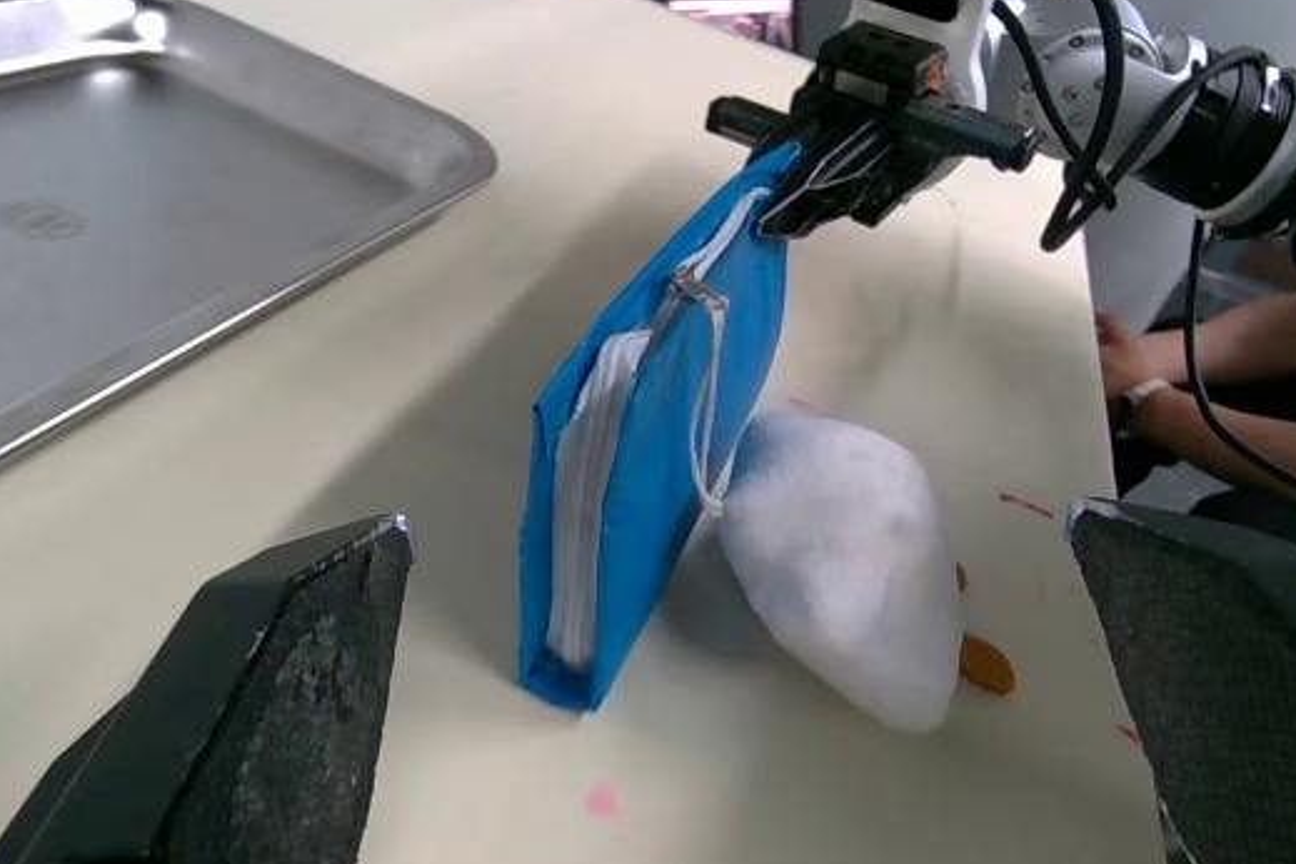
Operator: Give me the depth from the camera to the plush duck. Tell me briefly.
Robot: Maybe 8.9 in.
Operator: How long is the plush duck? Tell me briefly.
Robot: Around 3.4 in, longest side.
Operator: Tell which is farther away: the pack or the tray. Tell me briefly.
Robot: I think the tray.
